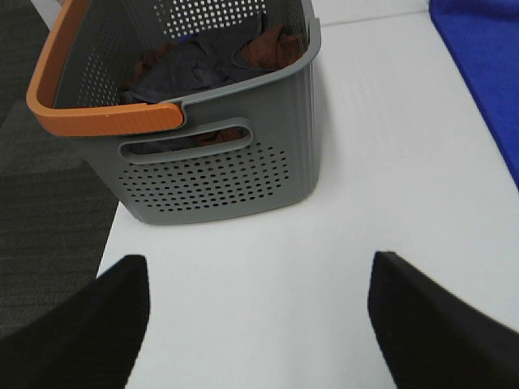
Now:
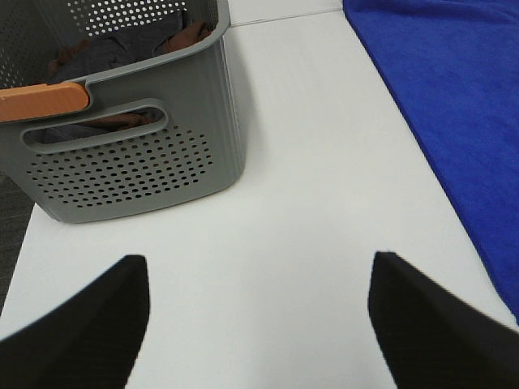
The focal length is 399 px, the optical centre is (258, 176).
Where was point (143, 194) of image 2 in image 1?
[220, 204]
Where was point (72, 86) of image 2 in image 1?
[170, 106]
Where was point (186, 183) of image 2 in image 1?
[261, 195]
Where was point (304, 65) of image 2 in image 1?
[384, 72]
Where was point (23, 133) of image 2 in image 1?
[121, 145]
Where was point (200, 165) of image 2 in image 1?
[277, 179]
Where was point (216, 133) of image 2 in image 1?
[296, 150]
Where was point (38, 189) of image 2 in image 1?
[127, 193]
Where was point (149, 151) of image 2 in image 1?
[231, 165]
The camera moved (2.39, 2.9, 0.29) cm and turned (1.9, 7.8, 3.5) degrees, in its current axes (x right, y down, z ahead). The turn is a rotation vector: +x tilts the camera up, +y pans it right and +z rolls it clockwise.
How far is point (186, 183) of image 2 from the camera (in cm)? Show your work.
In image 1: (261, 195)
Lens distortion: small
Corrected for the turn = (261, 195) rotated by (-1.9, -7.8, -3.5) degrees = (208, 210)
Parallax in y = 210 - 183 = 27 px
Pixels from centre = 210 - 176 = 34 px
Depth = (focal length * move down - pixels from centre * move ahead) / parallax = (399 * 2.9 - 34 * 0.29) / 27 = (1157.1 - 9.86) / 27 = 1147.24 / 27 = 42.5 cm
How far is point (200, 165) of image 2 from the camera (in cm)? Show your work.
In image 1: (277, 179)
Lens distortion: small
Corrected for the turn = (277, 179) rotated by (-1.9, -7.8, -3.5) degrees = (223, 193)
Parallax in y = 193 - 165 = 28 px
Pixels from centre = 193 - 176 = 17 px
Depth = (focal length * move down - pixels from centre * move ahead) / parallax = (399 * 2.9 - 17 * 0.29) / 28 = (1157.1 - 4.93) / 28 = 1152.17 / 28 = 41.1 cm
